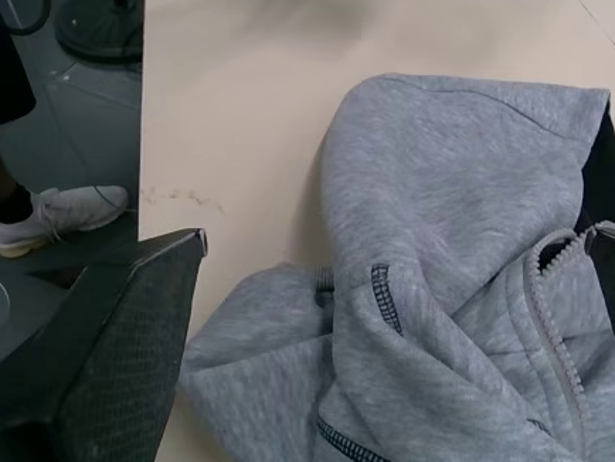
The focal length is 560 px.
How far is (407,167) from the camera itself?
0.978 ft

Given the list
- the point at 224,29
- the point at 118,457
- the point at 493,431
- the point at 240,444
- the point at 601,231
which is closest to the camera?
the point at 118,457

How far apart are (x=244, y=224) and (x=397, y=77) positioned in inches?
5.41

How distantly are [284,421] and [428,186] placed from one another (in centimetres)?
13.5

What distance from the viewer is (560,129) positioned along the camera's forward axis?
0.338 metres

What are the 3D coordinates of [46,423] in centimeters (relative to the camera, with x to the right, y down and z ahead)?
(-2.5, 1.8, 5.7)

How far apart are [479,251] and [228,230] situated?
0.148m

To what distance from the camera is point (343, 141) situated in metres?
0.294

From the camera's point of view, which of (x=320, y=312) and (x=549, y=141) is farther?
(x=549, y=141)

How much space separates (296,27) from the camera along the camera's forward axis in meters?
0.418

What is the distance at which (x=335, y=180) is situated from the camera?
0.866 feet

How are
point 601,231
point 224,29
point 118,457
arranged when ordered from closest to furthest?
point 118,457, point 601,231, point 224,29

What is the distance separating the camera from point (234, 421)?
214mm

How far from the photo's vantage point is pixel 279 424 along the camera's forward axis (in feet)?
0.705

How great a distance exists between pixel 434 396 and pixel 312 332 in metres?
0.075

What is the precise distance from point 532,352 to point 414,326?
0.051m

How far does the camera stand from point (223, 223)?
0.323 metres

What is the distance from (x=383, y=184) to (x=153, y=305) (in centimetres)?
18.8

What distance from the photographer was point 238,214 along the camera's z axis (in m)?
0.326

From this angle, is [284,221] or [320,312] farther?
[284,221]

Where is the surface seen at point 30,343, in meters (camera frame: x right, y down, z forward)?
(-0.031, 0.012, 0.065)

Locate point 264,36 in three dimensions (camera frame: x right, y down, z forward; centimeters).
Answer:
(-3.2, -14.6, 41.5)

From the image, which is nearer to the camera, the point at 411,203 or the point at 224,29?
the point at 411,203
